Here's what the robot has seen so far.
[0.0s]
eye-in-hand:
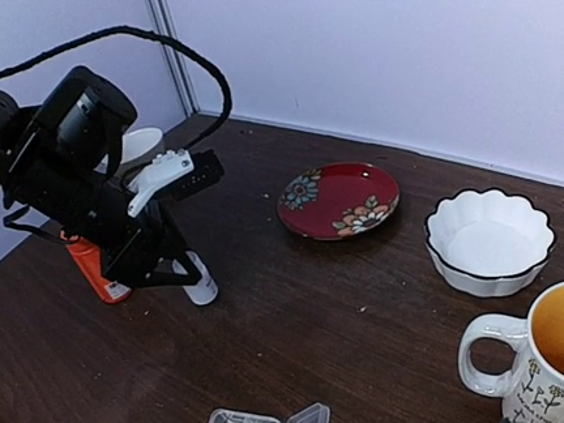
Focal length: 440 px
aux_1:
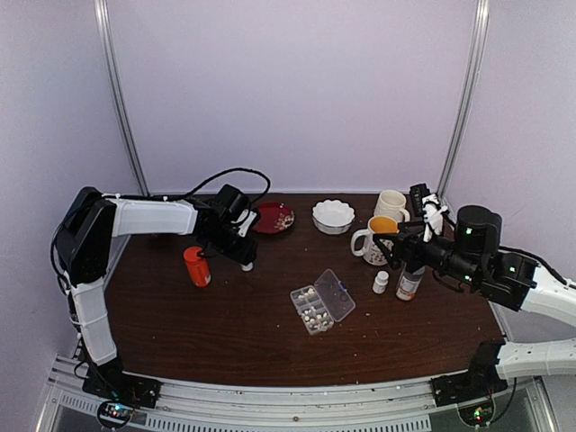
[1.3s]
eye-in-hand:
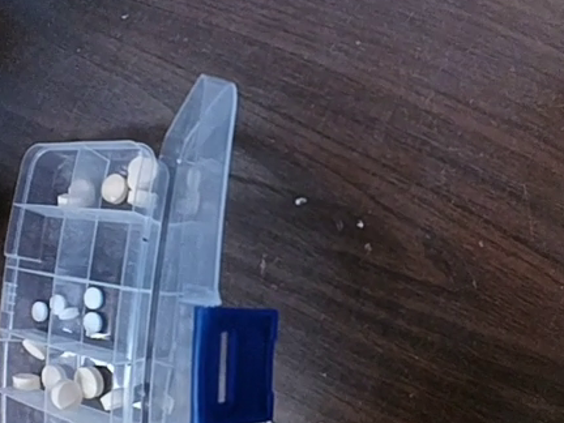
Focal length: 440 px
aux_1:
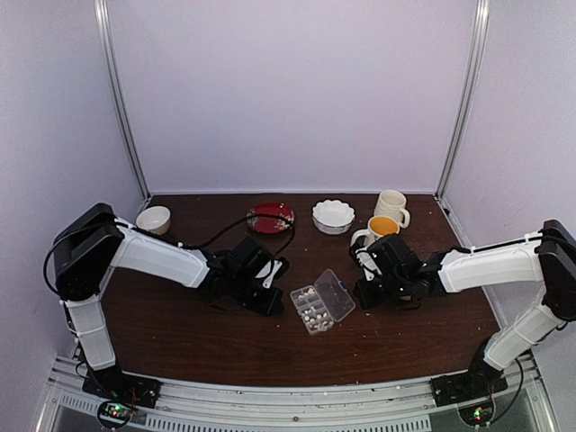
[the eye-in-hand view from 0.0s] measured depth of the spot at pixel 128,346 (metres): 0.466
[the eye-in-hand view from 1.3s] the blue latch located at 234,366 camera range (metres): 0.086
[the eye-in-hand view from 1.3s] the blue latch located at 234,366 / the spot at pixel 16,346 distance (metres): 0.138
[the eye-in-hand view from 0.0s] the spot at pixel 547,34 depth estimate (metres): 0.437
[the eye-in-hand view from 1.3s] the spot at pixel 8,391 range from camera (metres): 0.144
